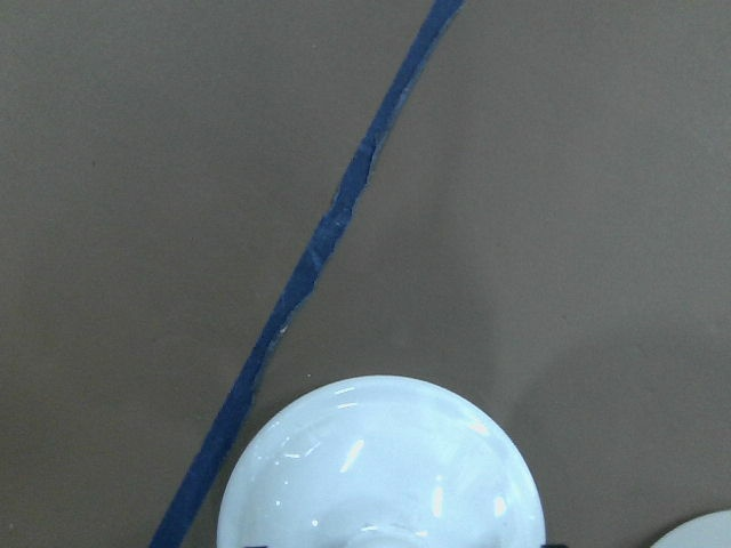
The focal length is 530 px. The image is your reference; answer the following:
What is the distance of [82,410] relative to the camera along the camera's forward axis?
185mm

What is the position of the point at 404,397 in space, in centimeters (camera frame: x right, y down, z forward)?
(1.3, 3.9, 17.3)

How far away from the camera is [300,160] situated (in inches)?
7.49

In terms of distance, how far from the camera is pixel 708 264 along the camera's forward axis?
19.1 centimetres

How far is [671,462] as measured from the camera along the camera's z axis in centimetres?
18.8

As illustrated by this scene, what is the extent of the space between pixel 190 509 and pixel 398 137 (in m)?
0.150

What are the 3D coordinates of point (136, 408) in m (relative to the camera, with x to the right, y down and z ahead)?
(-0.080, 0.046, 0.185)

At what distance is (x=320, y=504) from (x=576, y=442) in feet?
0.300

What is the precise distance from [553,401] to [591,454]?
0.076 ft

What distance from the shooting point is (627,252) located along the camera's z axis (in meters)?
0.190

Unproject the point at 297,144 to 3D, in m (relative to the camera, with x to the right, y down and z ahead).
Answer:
(-0.025, -0.048, 0.190)

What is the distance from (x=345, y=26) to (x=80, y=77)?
3.82 inches

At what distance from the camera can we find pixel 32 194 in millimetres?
188

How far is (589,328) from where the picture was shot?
0.620ft

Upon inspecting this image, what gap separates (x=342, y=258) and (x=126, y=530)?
120 millimetres

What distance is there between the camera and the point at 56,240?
18.8 centimetres

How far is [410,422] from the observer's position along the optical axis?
0.565ft

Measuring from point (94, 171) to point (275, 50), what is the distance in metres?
0.078
